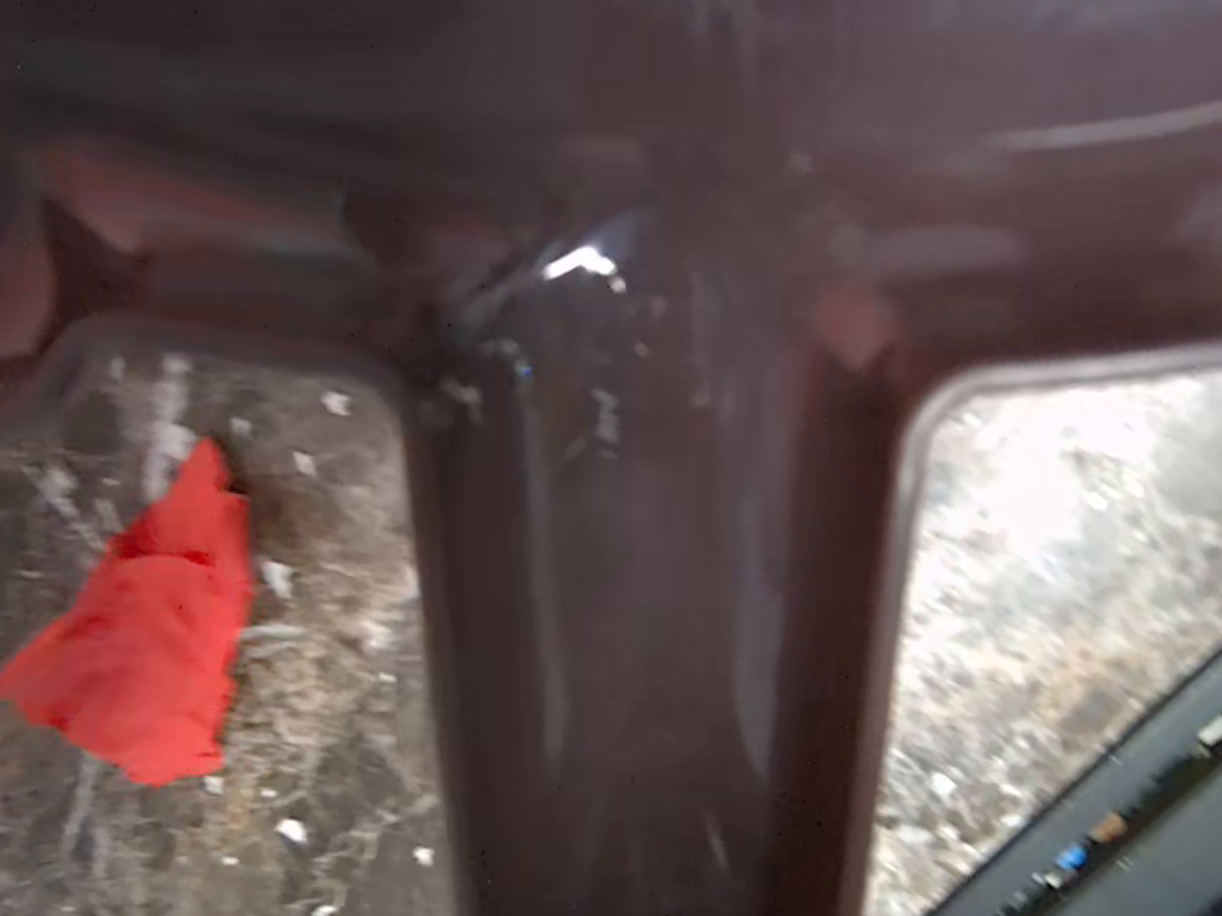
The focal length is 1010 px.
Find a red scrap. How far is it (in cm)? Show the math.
Location: (138, 643)
Opposite edges: (92, 571), (232, 703)
Size in pixels = sqrt((232 - 92)^2 + (703 - 571)^2) = 192 px
True size: about 4.2 cm
Depth = focal length * true size / size in pixels = 1010 * 4.2 / 192 = 22.1 cm
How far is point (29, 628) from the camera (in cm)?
25.7
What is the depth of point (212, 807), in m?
0.267
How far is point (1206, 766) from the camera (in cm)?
20.8
